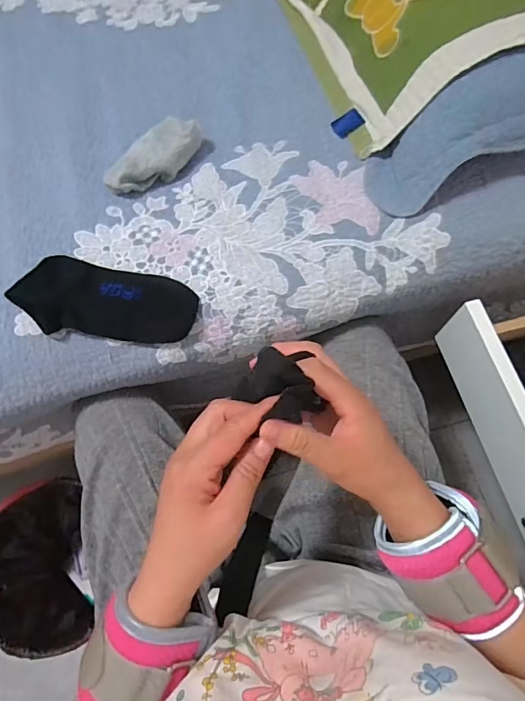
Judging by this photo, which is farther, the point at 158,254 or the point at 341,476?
the point at 158,254

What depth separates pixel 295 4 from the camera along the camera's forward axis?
632 millimetres

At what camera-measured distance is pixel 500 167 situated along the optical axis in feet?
1.747

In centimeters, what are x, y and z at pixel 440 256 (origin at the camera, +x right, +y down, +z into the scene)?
(19.9, -10.4, 51.1)

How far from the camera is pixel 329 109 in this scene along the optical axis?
57.6 cm

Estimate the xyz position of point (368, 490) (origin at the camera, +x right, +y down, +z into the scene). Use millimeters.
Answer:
(69, 93, 290)

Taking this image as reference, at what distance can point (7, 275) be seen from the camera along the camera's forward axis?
508 mm

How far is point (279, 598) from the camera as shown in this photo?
0.394 metres

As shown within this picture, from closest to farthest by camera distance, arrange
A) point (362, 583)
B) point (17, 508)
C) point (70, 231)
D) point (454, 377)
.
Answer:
point (362, 583) → point (70, 231) → point (454, 377) → point (17, 508)

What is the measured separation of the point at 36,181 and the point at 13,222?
0.061 meters

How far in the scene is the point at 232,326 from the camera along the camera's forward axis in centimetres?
49.5

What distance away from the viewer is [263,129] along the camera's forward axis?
0.576m

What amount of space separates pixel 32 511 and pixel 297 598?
52.5 cm

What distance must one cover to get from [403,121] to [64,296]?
1.380 ft

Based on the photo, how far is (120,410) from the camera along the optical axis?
526 mm

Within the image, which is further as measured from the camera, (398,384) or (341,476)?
(398,384)

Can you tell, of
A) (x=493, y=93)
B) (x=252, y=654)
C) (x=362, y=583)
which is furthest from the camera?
(x=493, y=93)

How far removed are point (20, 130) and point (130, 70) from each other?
170 mm

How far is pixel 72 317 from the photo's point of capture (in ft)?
1.600

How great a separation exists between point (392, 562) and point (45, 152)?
600 mm

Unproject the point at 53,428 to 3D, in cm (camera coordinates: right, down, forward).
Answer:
(-30.5, 11.4, 63.0)

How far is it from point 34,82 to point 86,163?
16.2 centimetres

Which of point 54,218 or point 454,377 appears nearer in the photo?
point 54,218
